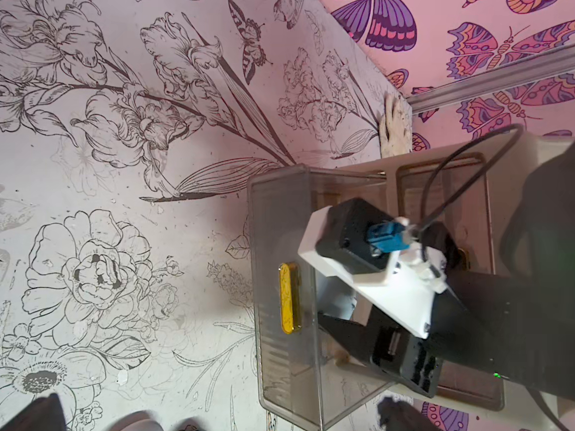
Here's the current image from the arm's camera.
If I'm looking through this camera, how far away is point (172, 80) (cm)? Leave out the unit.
33.2
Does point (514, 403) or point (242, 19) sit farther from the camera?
point (242, 19)
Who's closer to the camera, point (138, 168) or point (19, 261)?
point (19, 261)
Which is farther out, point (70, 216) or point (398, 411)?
point (70, 216)
